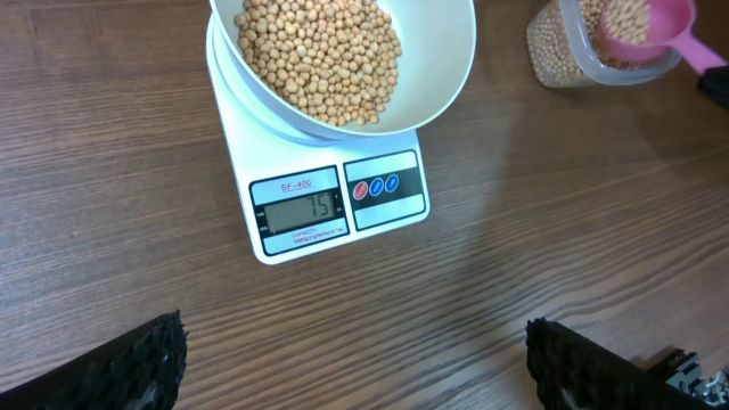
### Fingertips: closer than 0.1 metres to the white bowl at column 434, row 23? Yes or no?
no

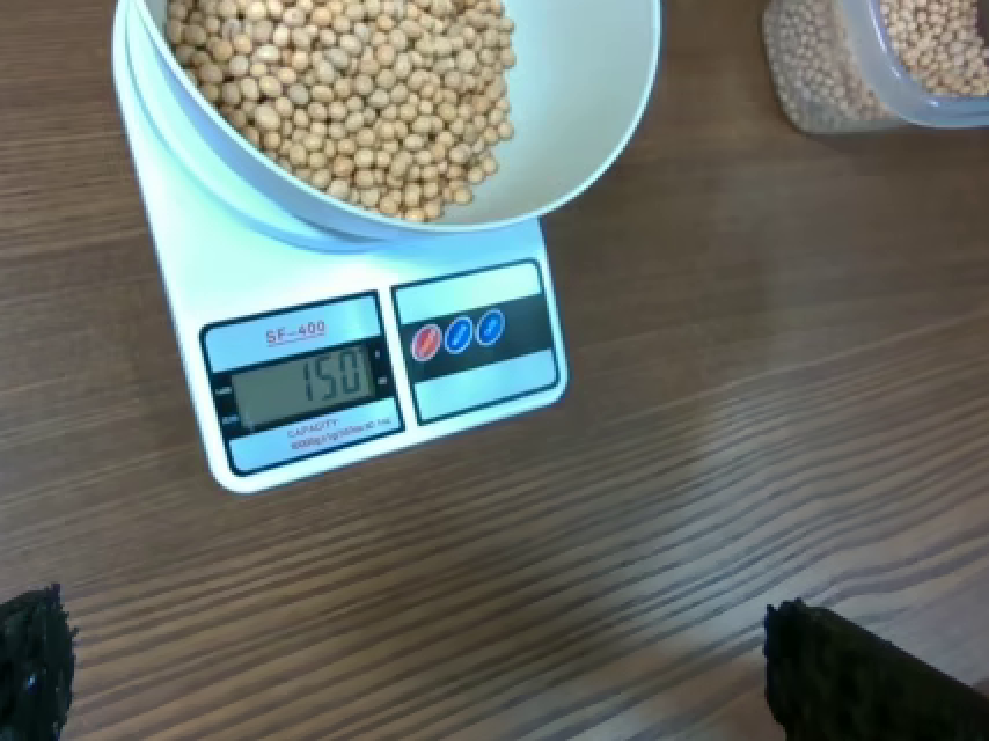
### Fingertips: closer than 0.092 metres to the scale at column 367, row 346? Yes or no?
no

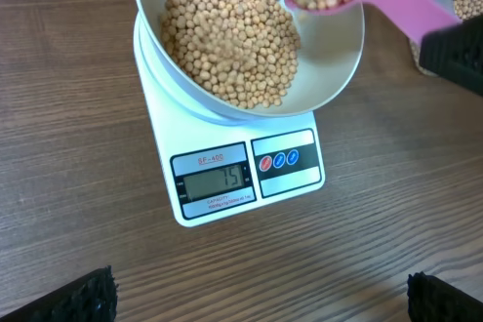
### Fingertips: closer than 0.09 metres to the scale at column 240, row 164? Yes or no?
no

